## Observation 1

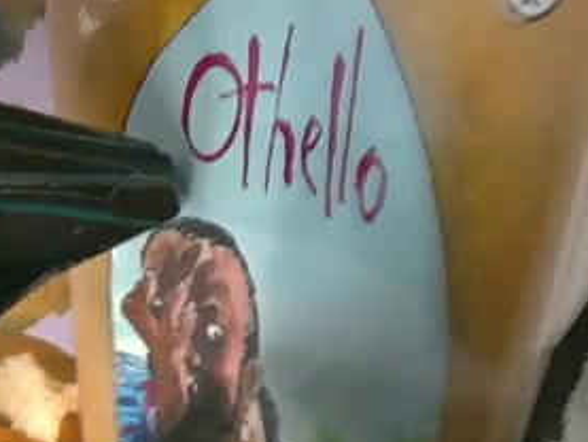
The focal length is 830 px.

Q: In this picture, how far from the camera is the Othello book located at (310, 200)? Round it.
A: Around 14 centimeters.
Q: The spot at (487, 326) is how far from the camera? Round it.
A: 11 centimeters, roughly.
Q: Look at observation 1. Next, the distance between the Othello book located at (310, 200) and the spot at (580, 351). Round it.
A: It comes to 5 centimeters.
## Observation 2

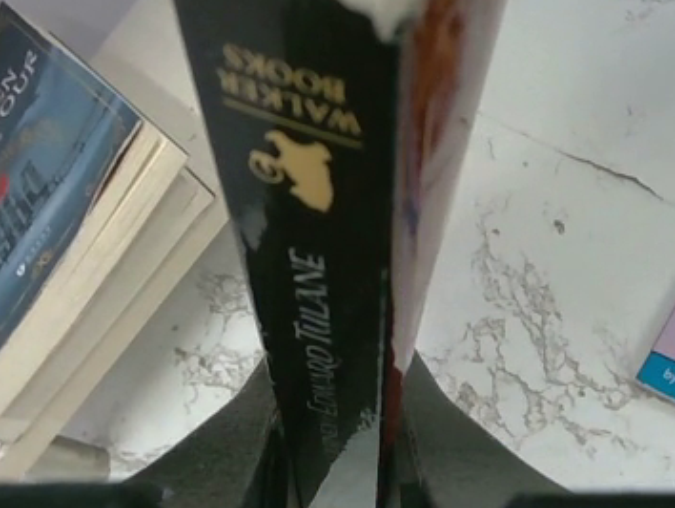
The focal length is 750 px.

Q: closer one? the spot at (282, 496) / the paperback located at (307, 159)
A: I'd say the paperback located at (307, 159).
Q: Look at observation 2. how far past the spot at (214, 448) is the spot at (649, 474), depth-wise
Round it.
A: Estimated 15 centimeters.
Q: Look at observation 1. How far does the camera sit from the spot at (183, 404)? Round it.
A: Maybe 17 centimeters.
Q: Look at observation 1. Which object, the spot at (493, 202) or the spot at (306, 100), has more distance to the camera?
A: Farther: the spot at (306, 100)
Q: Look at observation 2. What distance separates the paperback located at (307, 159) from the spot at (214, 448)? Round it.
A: Close to 5 centimeters.
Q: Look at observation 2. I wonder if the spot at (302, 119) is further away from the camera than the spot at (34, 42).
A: nope
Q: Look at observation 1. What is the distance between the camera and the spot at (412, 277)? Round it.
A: Around 12 centimeters.
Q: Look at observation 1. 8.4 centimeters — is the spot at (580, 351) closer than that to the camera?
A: nope
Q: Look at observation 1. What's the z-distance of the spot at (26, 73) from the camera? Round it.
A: Around 19 centimeters.
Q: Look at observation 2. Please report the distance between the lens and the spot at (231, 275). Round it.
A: 41 centimeters, roughly.
